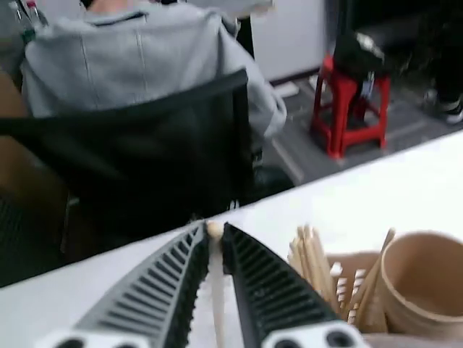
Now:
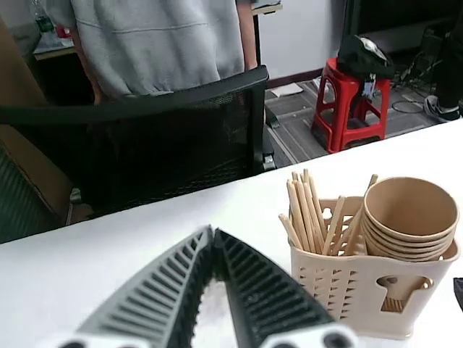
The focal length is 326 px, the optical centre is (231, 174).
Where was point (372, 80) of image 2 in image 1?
[371, 80]
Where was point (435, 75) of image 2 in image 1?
[433, 67]
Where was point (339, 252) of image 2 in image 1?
[350, 312]
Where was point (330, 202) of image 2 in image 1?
[339, 257]
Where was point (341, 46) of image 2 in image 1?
[337, 44]
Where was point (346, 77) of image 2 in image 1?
[344, 78]
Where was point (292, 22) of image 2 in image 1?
[285, 20]
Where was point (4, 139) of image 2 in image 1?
out of view
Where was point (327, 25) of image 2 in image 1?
[321, 21]
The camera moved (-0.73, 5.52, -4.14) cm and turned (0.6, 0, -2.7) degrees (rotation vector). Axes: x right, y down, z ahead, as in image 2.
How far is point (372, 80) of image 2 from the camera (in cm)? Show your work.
Match in image 1: (371, 80)
Lens distortion: small
Corrected for the turn = (371, 80) rotated by (-0.6, 0, 2.7) degrees = (375, 90)
Shift in y = 90 − 80 = 10 px
Pixels from centre = 90 − 174 = -84 px
Depth = (focal length × move down − pixels from centre × move ahead) / shift = (326 × 5.52 − (-84) × (-4.14)) / 10 = (1799.52 − 347.76) / 10 = 1451.76 / 10 = 145.2 cm
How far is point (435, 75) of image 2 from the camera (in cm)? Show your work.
Match in image 1: (433, 67)
Lens distortion: small
Corrected for the turn = (433, 67) rotated by (-0.6, 0, 2.7) degrees = (437, 80)
Shift in y = 80 − 75 = 5 px, too small to triangulate
Estimated depth ≈ 197.5 cm
